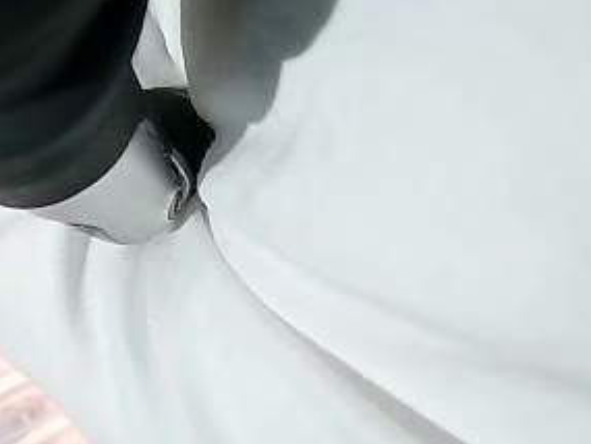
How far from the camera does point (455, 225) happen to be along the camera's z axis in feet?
0.294

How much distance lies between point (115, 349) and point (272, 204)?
0.157 ft

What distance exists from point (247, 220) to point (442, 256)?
1.16 inches

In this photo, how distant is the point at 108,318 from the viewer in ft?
0.401

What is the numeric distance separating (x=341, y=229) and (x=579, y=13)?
0.039 m

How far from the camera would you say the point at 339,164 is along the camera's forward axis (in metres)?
0.091

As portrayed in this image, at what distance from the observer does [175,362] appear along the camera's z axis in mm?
115

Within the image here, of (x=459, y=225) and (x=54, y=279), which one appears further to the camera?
(x=54, y=279)

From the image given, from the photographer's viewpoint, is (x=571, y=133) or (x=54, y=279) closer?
(x=571, y=133)

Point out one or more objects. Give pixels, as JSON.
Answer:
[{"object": "duvet", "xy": [500, 129]}]

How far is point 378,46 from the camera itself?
0.290 feet

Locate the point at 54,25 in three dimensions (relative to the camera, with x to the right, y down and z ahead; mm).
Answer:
(-25, -21, 67)

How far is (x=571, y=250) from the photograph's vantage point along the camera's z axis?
89 mm

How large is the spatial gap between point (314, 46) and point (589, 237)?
4.3cm

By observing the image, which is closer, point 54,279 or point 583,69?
point 583,69

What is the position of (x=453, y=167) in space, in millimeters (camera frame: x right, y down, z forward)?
(20, -7, 89)

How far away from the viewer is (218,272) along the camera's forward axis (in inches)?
4.29

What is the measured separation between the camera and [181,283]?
113mm
